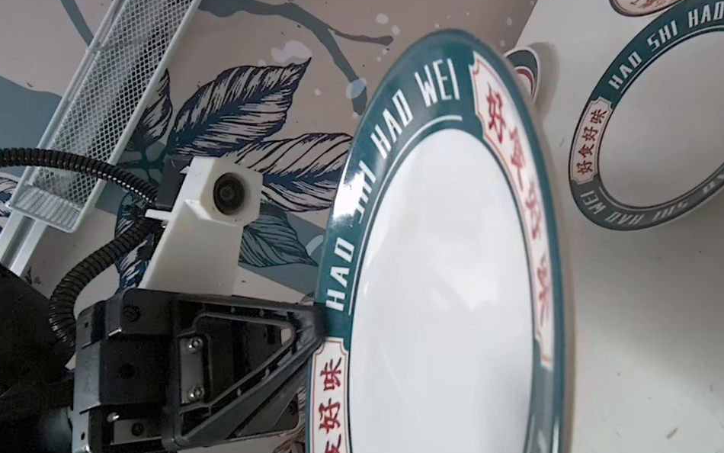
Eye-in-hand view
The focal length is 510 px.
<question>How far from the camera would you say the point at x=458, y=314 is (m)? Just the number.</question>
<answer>0.155</answer>
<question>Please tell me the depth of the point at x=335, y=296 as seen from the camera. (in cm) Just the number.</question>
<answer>23.7</answer>
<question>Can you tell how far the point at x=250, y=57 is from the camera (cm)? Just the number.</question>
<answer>65.1</answer>
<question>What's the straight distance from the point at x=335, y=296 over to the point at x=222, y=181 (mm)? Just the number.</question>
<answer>104</answer>
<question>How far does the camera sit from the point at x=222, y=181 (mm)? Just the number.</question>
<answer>305</answer>
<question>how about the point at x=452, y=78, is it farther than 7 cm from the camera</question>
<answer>Yes</answer>
